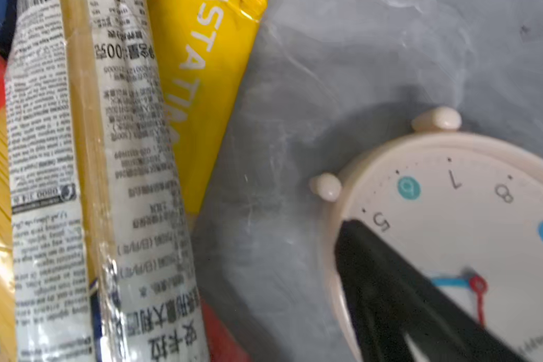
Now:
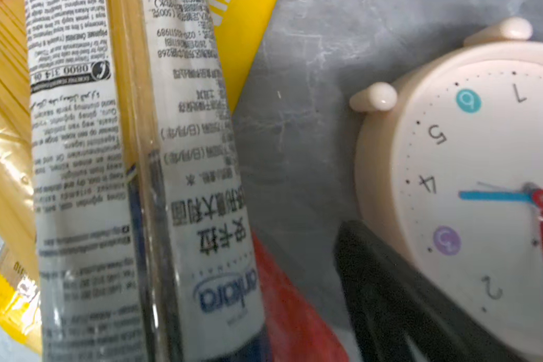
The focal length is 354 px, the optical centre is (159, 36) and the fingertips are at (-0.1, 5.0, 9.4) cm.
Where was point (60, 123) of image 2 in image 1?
[34, 243]
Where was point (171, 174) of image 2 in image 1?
[125, 287]
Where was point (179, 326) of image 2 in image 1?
out of view
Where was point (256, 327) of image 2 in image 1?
out of view
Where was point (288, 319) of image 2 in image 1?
out of view
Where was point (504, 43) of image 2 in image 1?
[437, 133]
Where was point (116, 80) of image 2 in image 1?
[81, 200]
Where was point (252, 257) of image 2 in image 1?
[204, 357]
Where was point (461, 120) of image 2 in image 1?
[402, 206]
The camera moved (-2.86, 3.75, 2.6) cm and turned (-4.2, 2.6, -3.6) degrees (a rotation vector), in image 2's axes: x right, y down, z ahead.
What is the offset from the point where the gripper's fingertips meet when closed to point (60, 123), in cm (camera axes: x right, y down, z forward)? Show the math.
Match in image 1: (34, 243)
Lens distortion: small, but non-square pixels can throw off triangulation
Estimated depth ≈ 12.3 cm
Right of the camera ≈ -3.4 cm
Down from the camera ≈ 2.8 cm
From the fingertips = (right, down, depth) - fingertips = (-3.4, 2.8, 12.3) - (-0.1, 5.0, 9.4) = (-3.3, -2.2, 2.9) cm
Between the fingers? no
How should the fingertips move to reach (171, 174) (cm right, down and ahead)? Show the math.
Match in image 1: (125, 287)
Lens distortion: small, but non-square pixels can throw off triangulation
Estimated depth ≈ 11.8 cm
Right of the camera ≈ 0.4 cm
Down from the camera ≈ 4.3 cm
From the fingertips = (right, down, depth) - fingertips = (0.4, 4.3, 11.8) - (-0.1, 5.0, 9.4) = (0.5, -0.7, 2.4) cm
Between the fingers? no
